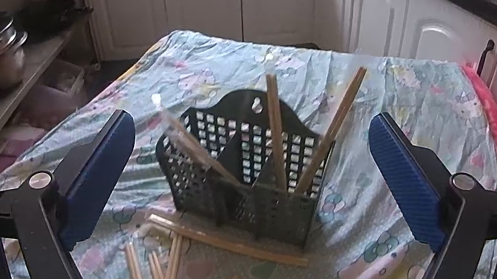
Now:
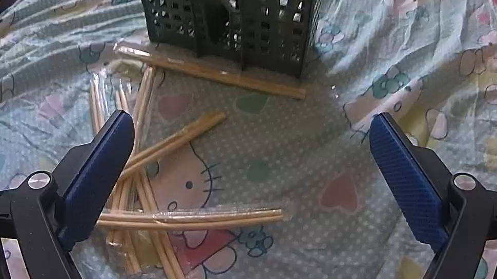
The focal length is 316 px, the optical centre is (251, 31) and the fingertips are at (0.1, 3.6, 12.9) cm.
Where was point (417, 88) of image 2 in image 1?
[402, 253]
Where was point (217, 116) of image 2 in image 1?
out of view
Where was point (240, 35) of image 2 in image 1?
[253, 214]
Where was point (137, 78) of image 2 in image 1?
[166, 243]
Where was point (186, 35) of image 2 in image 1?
[206, 208]
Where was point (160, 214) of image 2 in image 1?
out of view
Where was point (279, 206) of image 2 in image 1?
out of view
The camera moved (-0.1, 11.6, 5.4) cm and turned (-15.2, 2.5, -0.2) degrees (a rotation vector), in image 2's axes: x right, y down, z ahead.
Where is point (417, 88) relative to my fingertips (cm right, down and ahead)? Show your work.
In image 1: (402, 253)
Lens distortion: too large to triangulate
Depth by eye ≈ 26.5 cm
Right of the camera ≈ 15.7 cm
Down from the camera ≈ 5.4 cm
From the fingertips = (right, down, depth) − fingertips = (15.7, 5.4, 26.5) − (0.1, 3.6, 12.9) = (15.6, 1.8, 13.6) cm
Between the fingers? no
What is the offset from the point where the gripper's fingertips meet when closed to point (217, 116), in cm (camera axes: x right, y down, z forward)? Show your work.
In image 1: out of view, so can't triangulate
Depth by eye ≈ 25.6 cm
Right of the camera ≈ -2.8 cm
Down from the camera ≈ 7.1 cm
From the fingertips = (right, down, depth) − fingertips = (-2.8, 7.1, 25.6) − (0.1, 3.6, 12.9) = (-2.9, 3.5, 12.7) cm
Between the fingers? no
